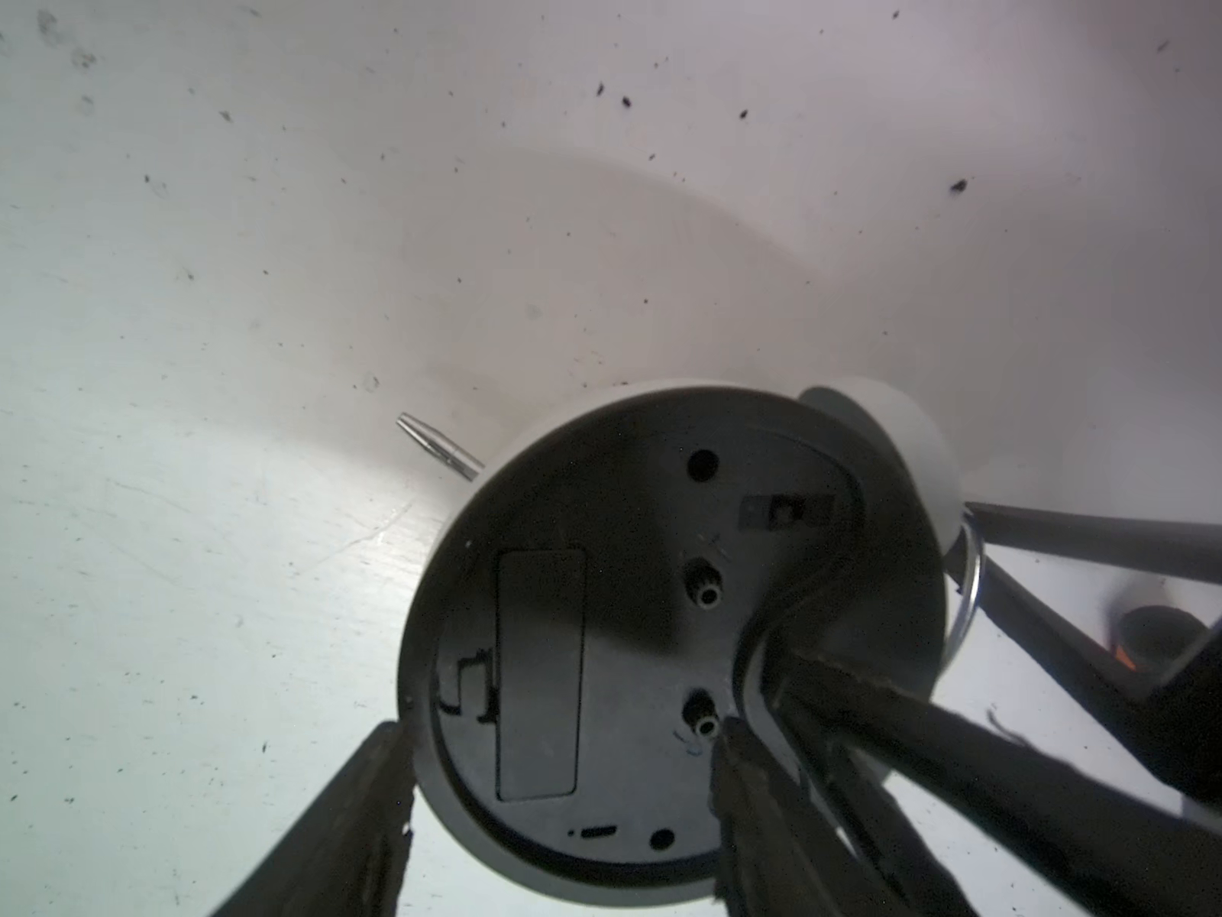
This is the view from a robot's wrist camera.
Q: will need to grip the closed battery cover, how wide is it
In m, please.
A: 0.017
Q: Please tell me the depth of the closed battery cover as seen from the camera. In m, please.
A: 0.101
